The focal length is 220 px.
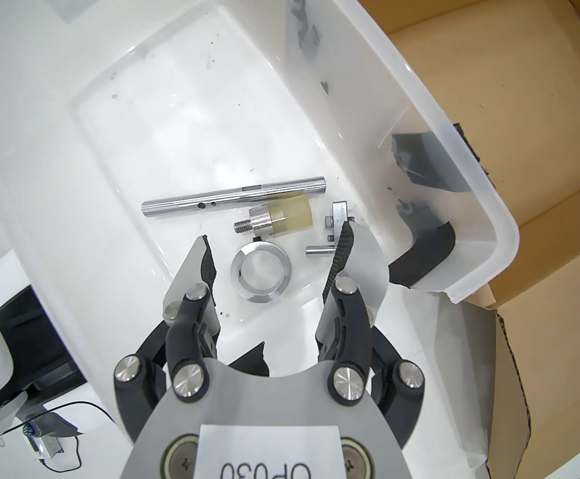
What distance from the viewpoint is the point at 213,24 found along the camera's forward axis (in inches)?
7.49

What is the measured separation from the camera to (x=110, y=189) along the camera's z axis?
199 mm

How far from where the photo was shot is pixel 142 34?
19.3 cm

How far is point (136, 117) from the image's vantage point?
196mm

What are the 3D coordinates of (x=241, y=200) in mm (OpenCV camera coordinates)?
(-35, -27, 191)

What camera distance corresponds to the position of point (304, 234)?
193 millimetres

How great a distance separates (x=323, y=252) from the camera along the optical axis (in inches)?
7.46

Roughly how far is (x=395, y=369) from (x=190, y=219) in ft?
0.601

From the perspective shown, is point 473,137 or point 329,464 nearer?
point 329,464

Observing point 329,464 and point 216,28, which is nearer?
point 329,464

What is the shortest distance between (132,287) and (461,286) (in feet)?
0.812

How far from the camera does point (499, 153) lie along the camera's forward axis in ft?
0.601

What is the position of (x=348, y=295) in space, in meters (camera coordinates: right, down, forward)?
(0.026, 0.024, 0.082)

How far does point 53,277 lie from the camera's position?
204 mm

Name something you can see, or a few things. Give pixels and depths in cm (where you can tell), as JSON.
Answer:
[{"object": "slim polished steel rod", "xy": [233, 196], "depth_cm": 19.1}, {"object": "bright metal ring", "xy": [260, 296]}, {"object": "small steel pin", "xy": [317, 251], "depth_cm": 18.9}]

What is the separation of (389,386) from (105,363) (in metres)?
0.259

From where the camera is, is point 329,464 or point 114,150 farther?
point 114,150

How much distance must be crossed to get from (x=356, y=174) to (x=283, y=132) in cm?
7.4
